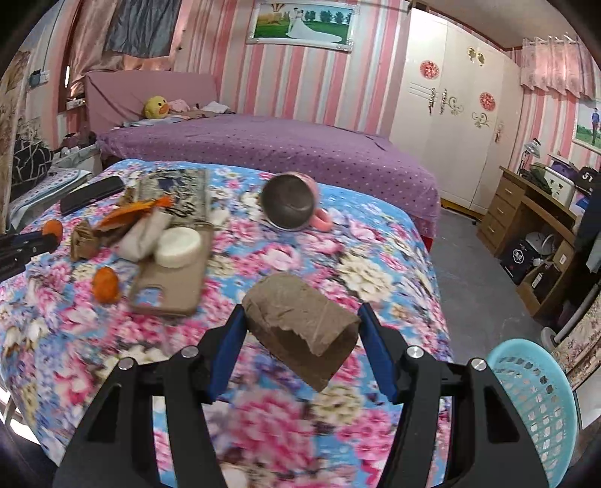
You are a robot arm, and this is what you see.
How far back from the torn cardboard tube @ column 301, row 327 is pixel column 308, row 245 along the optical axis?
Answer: Roughly 19.2 cm
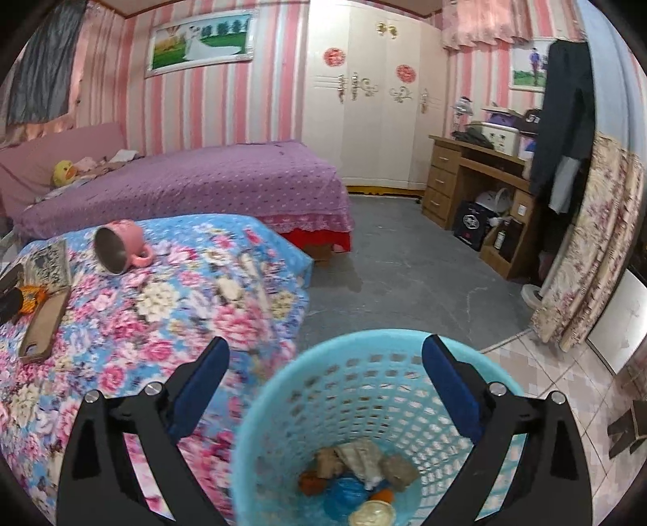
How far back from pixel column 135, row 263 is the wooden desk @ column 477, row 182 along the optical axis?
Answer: Roughly 132.6 cm
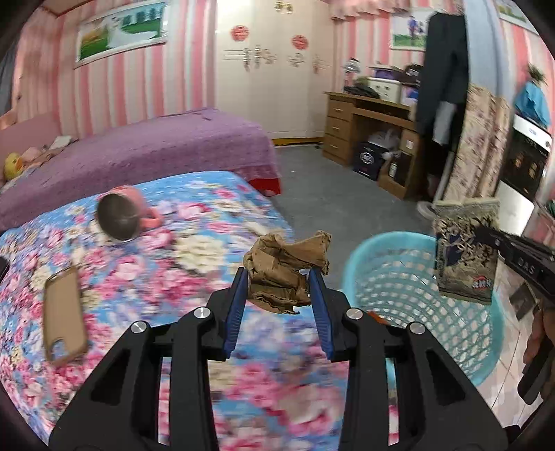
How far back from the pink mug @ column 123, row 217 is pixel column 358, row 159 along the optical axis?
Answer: Roughly 160.1 cm
